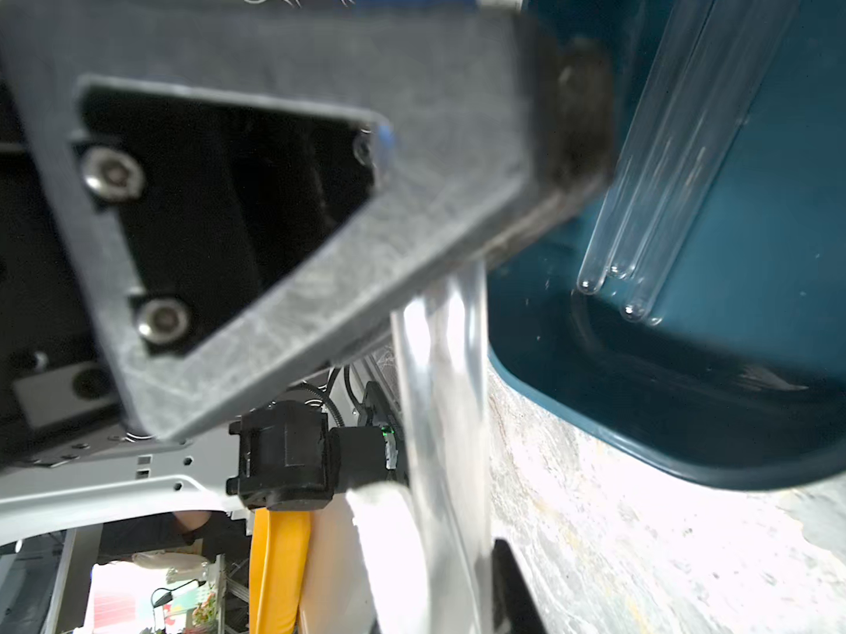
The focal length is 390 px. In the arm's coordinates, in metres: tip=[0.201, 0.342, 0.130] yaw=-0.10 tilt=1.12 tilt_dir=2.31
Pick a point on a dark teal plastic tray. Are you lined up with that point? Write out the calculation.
Dark teal plastic tray: pixel (829, 295)
Going straight down, the gripper lands at: (718, 508)
Gap right in the image ≈ 0.045 m
Gap up in the image ≈ 0.073 m
Image right, in the arm's axes = (cos(yaw), sin(yaw)) = (cos(-0.10), sin(-0.10)) = (0.995, -0.100)
Image up, in the arm's axes = (-sin(yaw), cos(yaw)) = (0.100, 0.995)
Move = gap right × image right + gap up × image up = 0.045 × (0.995, -0.100) + 0.073 × (0.100, 0.995) = (0.052, 0.068) m
Goal = tip + move = (0.201, 0.342) + (0.052, 0.068) = (0.253, 0.410) m
Distance to move = √(0.052² + 0.068²) = 0.086 m
Lined up (within 0.02 m)? 0.086 ≥ 0.02, so no
